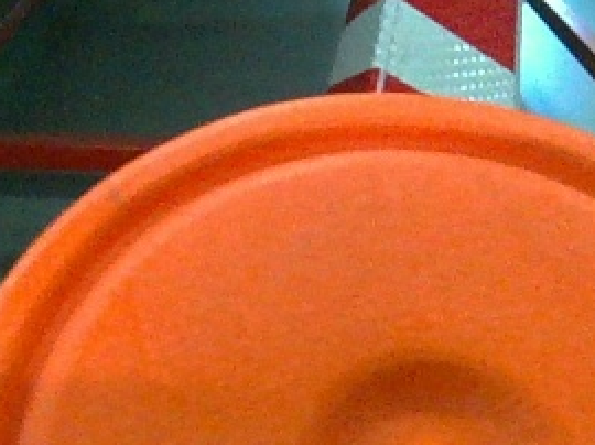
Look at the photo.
Operator: Camera distance of the point at (349,40)?
(A) 32.3 inches
(B) 14.8 inches
Robot: A
Operator: I'd like the distance from the camera to the point at (347,397).
(A) 0.8 inches
(B) 3.6 inches
(C) 7.9 inches
(D) 1.7 inches
Robot: B
Operator: Camera-to-point at (375,82) range?
(A) 30.1 inches
(B) 14.5 inches
(C) 62.3 inches
Robot: A
